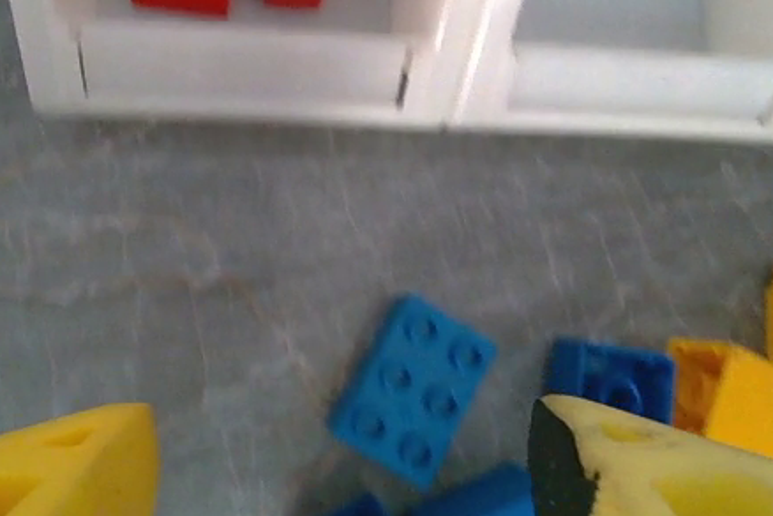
Query: Of the blue brick seen at [401, 407] or the blue lego seen at [625, 379], which one would someone be wrong to call the one on the right in this photo?
Result: the blue brick
Query: Would shoving the blue lego seen at [625, 379] leftward bring it closer to the middle of the picture?
Result: yes
